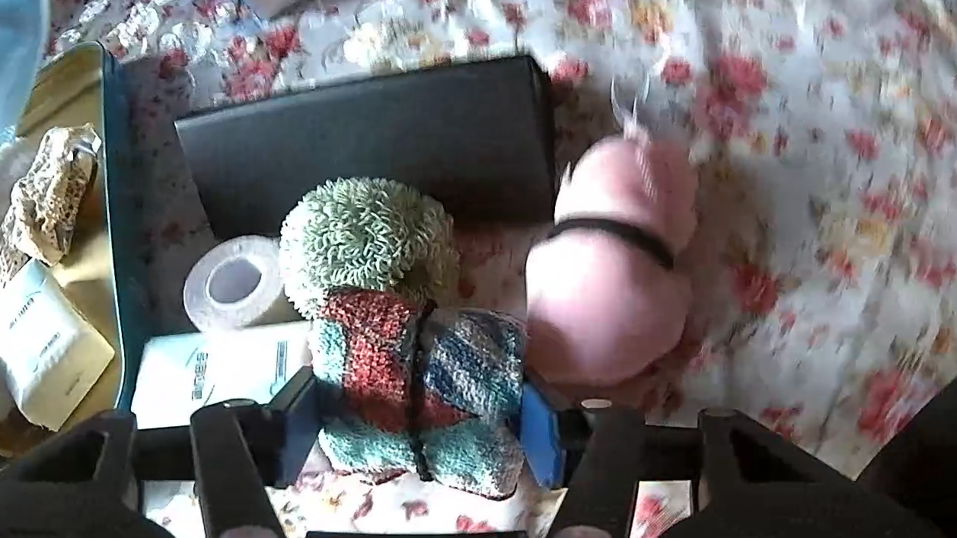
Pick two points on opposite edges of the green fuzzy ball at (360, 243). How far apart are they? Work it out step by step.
True size ≈ 6.1 cm
Edges: (280, 257), (453, 229)
Size in the image = √((453 − 280)² + (257 − 229)²) = 175 px
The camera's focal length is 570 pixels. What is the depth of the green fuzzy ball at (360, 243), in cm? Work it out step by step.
Distance = focal length × true size / size in the image = 570 × 6.1 / 175 = 19.9 cm
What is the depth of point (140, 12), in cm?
37.5
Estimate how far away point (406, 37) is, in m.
0.298
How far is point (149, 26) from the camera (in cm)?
36.4
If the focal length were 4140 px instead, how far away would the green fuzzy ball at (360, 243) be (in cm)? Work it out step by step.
Distance = focal length × true size / size in the image = 4140 × 6.1 / 175 = 144.3 cm
